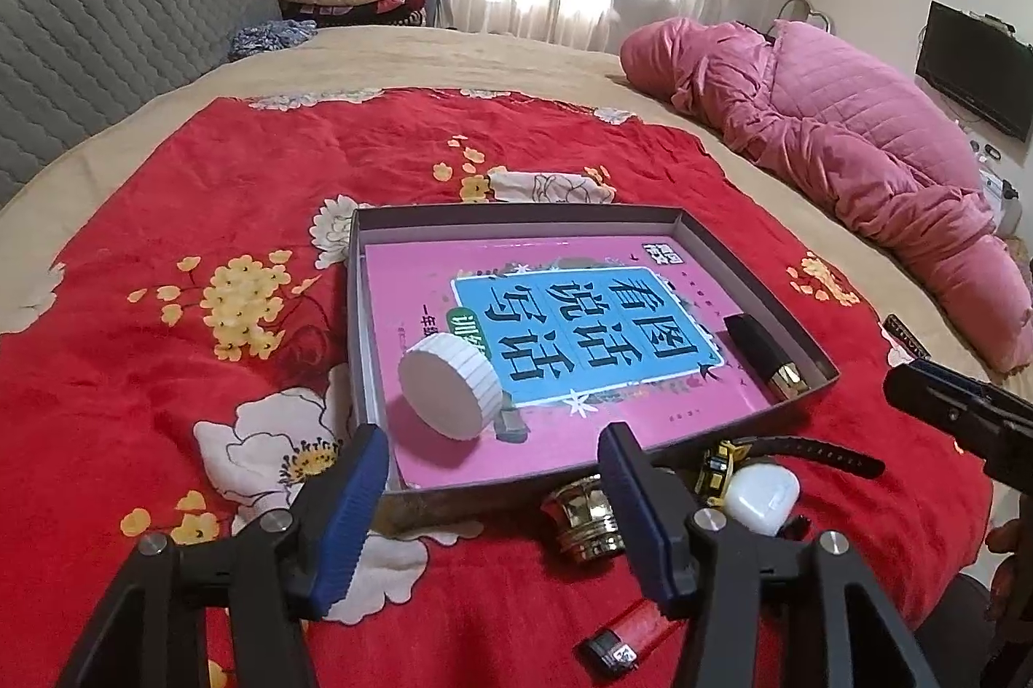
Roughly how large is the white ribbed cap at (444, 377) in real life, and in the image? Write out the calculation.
Physical size ≈ 4.9 cm
Opposite edges: (417, 342), (485, 430)
Apparent size = √((485 - 417)² + (430 - 342)²) = 111 px
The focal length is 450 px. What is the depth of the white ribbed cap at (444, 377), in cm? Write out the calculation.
Depth = focal length × physical size / apparent size = 450 × 4.9 / 111 = 19.9 cm
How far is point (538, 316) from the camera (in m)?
0.294
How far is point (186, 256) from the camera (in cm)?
27.3
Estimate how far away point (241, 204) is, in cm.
34.7
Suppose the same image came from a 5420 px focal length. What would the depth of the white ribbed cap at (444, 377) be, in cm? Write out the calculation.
Depth = focal length × physical size / apparent size = 5420 × 4.9 / 111 = 239.3 cm
